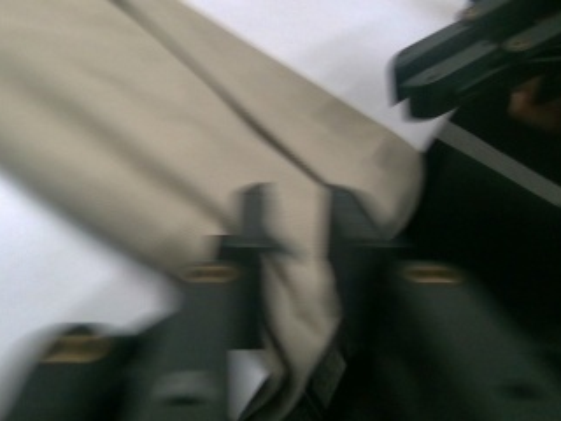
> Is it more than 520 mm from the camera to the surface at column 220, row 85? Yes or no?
no
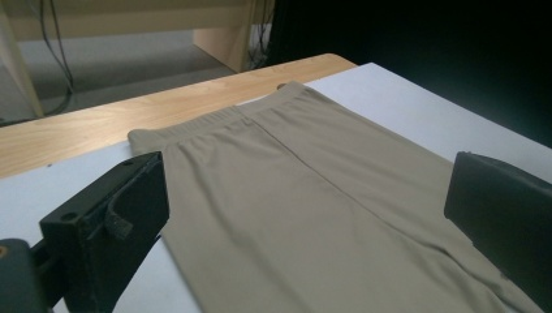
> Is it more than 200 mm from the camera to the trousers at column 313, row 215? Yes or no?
yes
